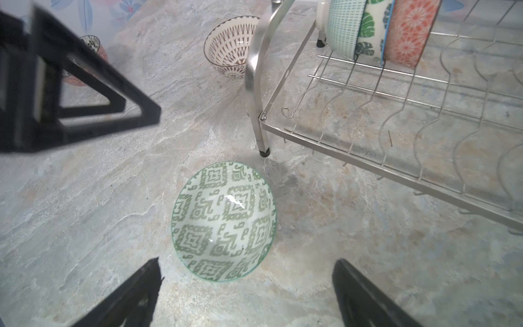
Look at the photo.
Which vertical image direction gets the gripper lined up with the leaf-print bowl located at column 370, row 34?
=> up
farther from the fingertips — the coral floral bowl located at column 410, row 30 or the green geometric bowl located at column 223, row 221?
=> the coral floral bowl
hey, in this photo is the mint dotted bowl located at column 344, row 28 on the left or right side of the green geometric bowl located at column 223, row 221?
=> right
